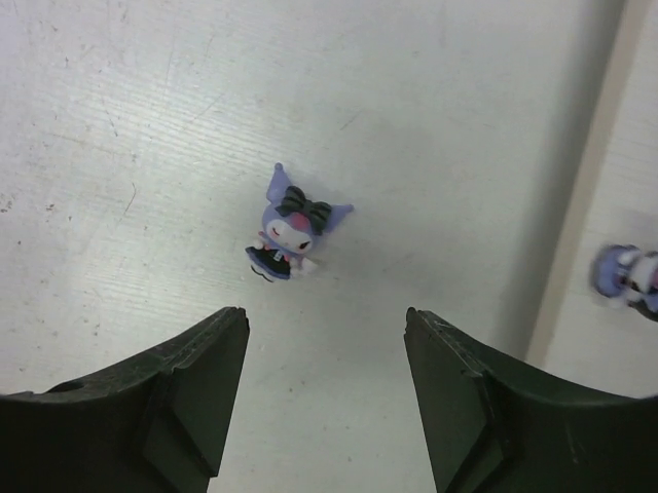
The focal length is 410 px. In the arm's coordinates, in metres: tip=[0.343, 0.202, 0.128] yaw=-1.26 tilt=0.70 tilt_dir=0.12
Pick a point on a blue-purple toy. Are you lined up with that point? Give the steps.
Blue-purple toy: pixel (290, 232)
Going straight down, the gripper lands at: (296, 249)
Offset right in the picture ≈ -0.004 m
Offset up in the picture ≈ 0.011 m
Picture right, in the arm's axes = (cos(yaw), sin(yaw)) = (cos(-1.26), sin(-1.26)) = (0.306, -0.952)
Picture up, in the arm's axes = (-sin(yaw), cos(yaw)) = (0.952, 0.306)
Move = offset right × picture right + offset up × picture up = -0.004 × (0.306, -0.952) + 0.011 × (0.952, 0.306) = (0.009, 0.007) m
Target = tip + move = (0.343, 0.202) + (0.009, 0.007) = (0.352, 0.209) m
Distance to move = √(0.009² + 0.007²) = 0.011 m
Lined up (within 0.02 m)? 0.011 < 0.02, so yes
